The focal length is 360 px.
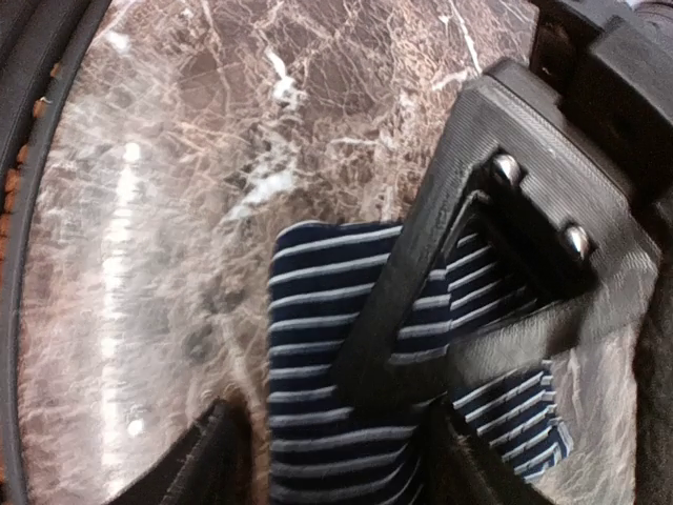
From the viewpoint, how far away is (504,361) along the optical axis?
0.066 meters

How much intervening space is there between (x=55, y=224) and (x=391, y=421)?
11.8 centimetres

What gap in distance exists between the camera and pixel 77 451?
0.269 ft

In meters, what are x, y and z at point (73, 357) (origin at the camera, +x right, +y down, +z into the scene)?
(-0.078, 0.032, 0.089)

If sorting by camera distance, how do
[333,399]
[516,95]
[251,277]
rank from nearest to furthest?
1. [516,95]
2. [333,399]
3. [251,277]

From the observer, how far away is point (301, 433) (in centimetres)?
8.3

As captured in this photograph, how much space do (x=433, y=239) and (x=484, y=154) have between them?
2.1 centimetres

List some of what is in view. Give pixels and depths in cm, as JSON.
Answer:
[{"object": "striped underwear", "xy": [310, 315], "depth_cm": 9.5}]

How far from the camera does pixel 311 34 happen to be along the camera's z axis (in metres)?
0.140

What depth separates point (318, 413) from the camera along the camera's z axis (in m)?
0.084

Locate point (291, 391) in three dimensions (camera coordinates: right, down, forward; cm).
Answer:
(-0.9, 3.6, 8.7)

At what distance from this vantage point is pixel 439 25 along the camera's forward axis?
0.169 meters

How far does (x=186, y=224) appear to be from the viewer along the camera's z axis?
10.9 cm

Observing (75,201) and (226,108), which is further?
(226,108)

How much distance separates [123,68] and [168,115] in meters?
0.032

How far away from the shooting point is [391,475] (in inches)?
3.13

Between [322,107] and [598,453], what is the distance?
23.4cm

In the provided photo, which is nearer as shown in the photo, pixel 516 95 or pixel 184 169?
pixel 516 95
